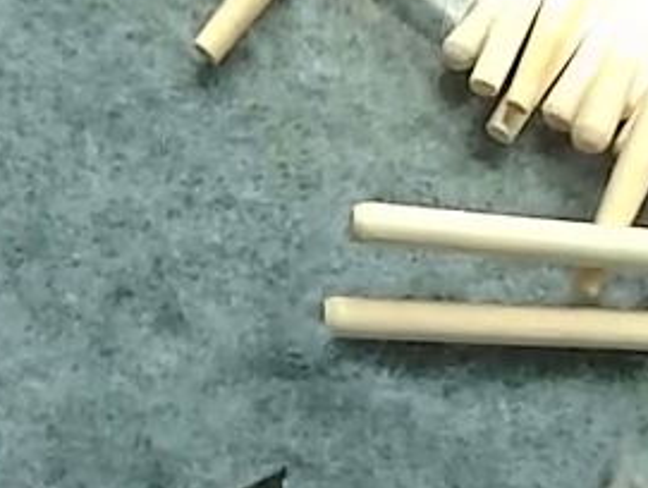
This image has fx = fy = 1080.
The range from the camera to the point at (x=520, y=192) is 18.9 centimeters.
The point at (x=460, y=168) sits 19.3 centimeters from the camera.
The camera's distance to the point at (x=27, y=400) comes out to 19.4 centimeters.
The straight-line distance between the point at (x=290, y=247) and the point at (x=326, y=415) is 3.1 centimeters.
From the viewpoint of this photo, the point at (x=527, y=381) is 18.4 centimeters away.
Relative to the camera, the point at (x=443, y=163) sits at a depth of 19.4 centimeters.
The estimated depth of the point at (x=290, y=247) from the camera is 19.4 centimeters.
